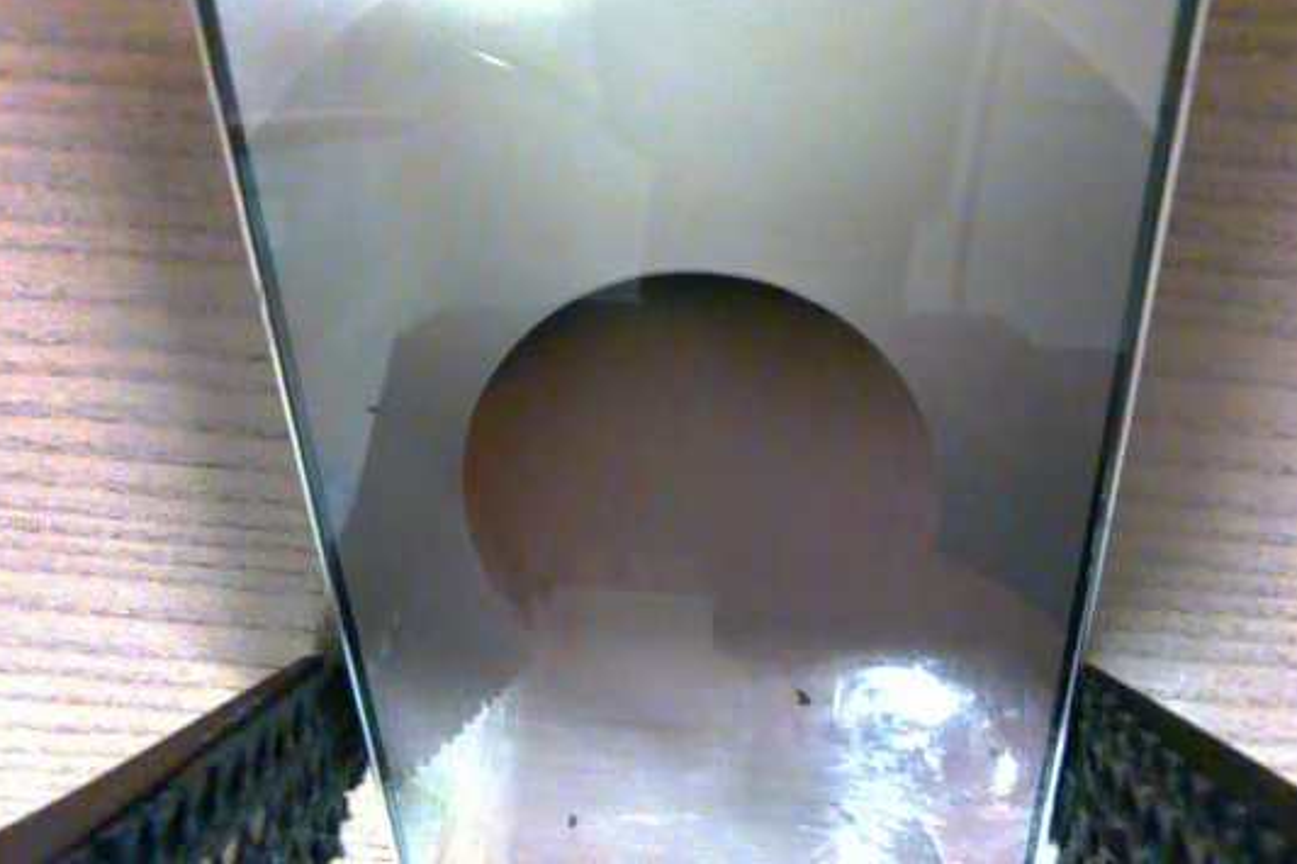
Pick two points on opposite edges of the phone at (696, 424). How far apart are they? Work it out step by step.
Physical span: about 8.6 cm
Edge pixels: (290, 424), (1125, 424)
Span in the image = 1125 - 290 = 835 px
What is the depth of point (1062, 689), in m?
0.09
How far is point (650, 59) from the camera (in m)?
0.07
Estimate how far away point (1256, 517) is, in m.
0.09
